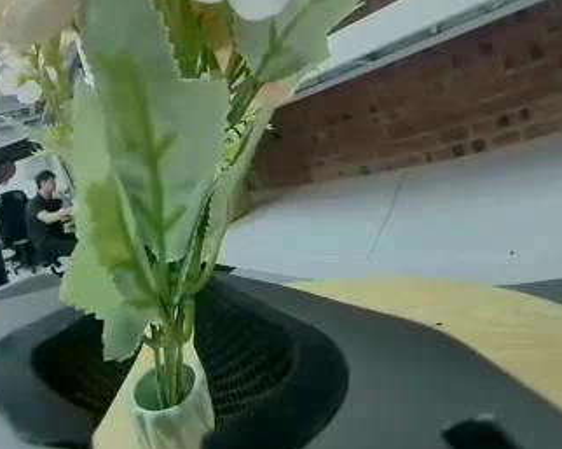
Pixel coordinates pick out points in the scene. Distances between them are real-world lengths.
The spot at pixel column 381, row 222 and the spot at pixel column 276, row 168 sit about 795 mm from each other.
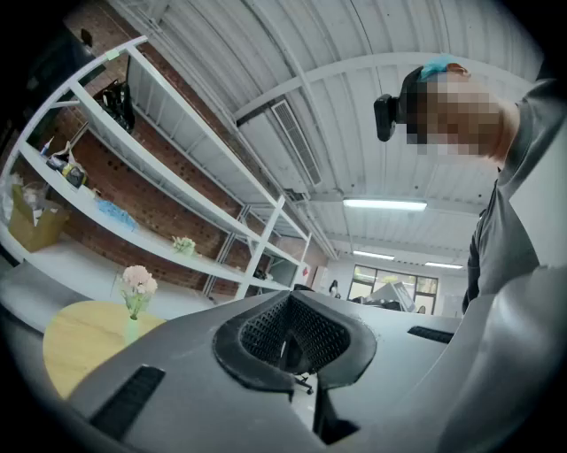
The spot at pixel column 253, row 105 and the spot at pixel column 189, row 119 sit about 905 mm from each other.
